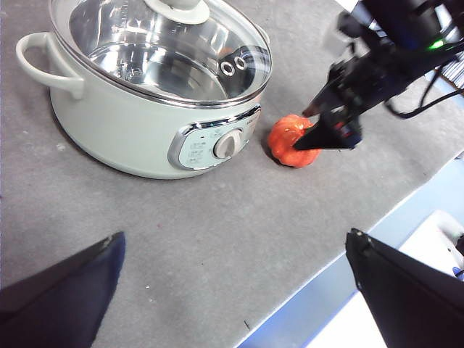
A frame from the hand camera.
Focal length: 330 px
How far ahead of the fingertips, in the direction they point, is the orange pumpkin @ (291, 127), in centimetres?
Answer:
35.8cm
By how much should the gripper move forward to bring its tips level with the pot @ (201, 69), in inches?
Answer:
15.2in
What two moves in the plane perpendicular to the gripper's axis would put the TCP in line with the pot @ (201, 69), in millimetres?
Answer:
Left 51mm; up 48mm
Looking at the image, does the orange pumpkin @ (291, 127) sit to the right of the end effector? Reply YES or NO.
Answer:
YES
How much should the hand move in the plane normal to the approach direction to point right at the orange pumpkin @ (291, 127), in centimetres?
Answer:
Right 7.8cm; down 3.1cm
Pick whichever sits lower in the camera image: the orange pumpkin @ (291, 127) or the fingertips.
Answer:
The fingertips
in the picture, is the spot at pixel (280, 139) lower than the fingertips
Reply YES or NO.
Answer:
NO
